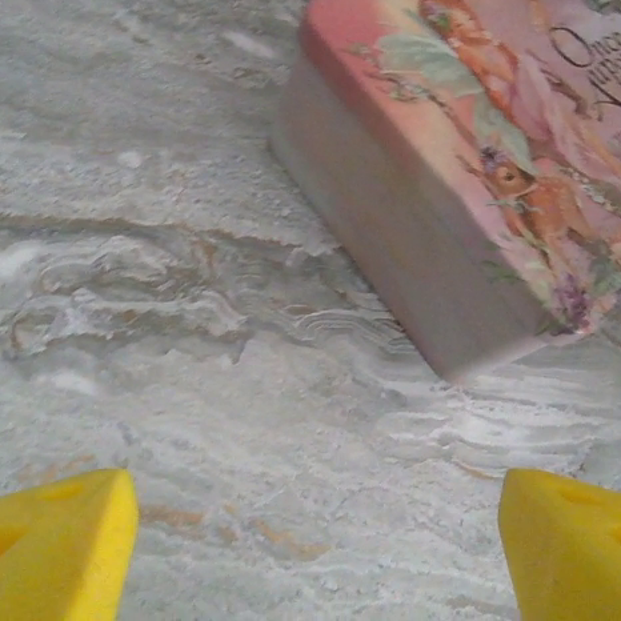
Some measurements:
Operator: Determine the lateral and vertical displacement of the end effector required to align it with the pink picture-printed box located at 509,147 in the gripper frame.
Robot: Right: 0.081 metres and up: 0.036 metres
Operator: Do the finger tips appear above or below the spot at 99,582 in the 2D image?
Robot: Above
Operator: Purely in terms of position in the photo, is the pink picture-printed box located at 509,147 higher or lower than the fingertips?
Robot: Higher
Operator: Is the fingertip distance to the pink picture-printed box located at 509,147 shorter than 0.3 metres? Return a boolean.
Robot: True
